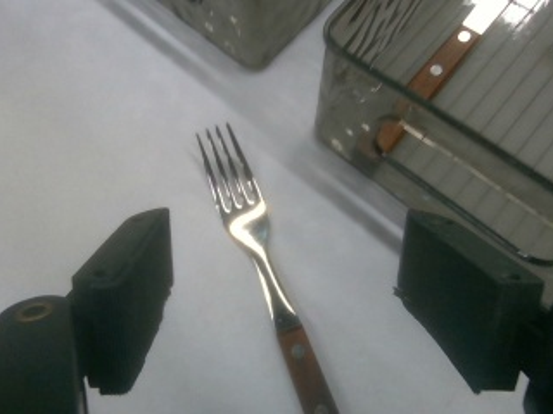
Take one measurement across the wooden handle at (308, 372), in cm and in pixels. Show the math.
Real size ~ 1.3 cm
Opposite edges: (293, 378), (320, 368)
Size in the image = sqrt((320 - 293)**2 + (378 - 368)**2) = 29 px
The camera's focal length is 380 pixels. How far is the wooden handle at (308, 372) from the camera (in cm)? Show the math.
Depth = focal length * real size / size in the image = 380 * 1.3 / 29 = 17.0 cm
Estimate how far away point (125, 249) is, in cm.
7.7
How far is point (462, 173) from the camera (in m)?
0.194
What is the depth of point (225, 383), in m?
0.176
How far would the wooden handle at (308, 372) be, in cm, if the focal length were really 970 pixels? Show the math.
Depth = focal length * real size / size in the image = 970 * 1.3 / 29 = 43.5 cm
